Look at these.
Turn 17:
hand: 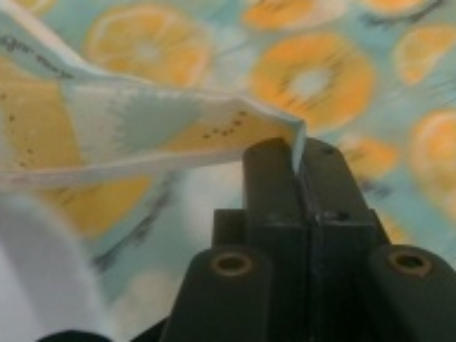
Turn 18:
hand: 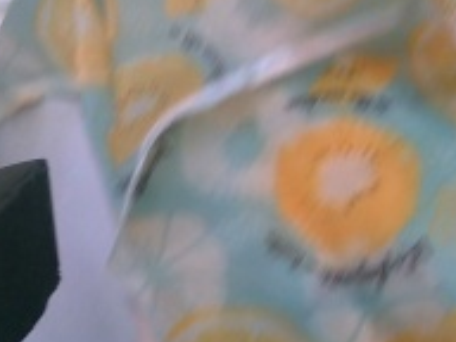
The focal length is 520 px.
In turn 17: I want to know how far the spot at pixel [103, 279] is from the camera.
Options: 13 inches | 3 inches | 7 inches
7 inches
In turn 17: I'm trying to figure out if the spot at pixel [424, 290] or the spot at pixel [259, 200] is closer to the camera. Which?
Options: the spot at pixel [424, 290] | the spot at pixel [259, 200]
the spot at pixel [424, 290]
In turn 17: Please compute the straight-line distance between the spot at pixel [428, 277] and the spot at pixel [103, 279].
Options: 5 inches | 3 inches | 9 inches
5 inches
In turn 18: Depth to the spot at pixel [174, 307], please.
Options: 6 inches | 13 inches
6 inches
